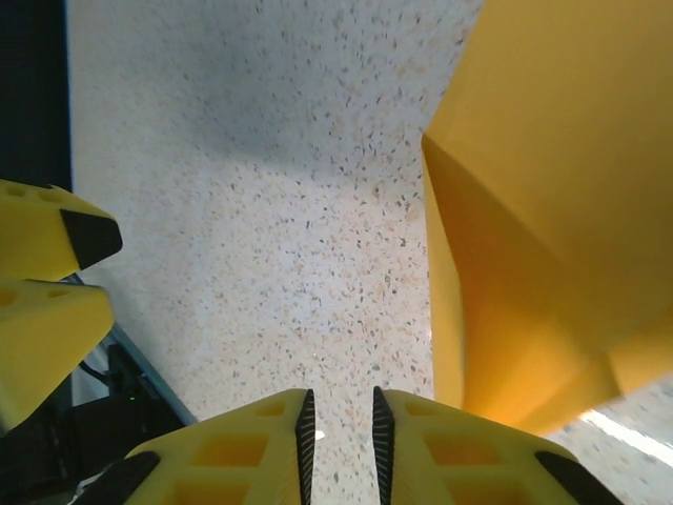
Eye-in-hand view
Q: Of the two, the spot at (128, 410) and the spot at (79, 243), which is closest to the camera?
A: The spot at (79, 243).
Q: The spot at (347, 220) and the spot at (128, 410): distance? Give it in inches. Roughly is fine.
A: 12 inches.
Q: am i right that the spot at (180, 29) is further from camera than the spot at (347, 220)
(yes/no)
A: Yes.
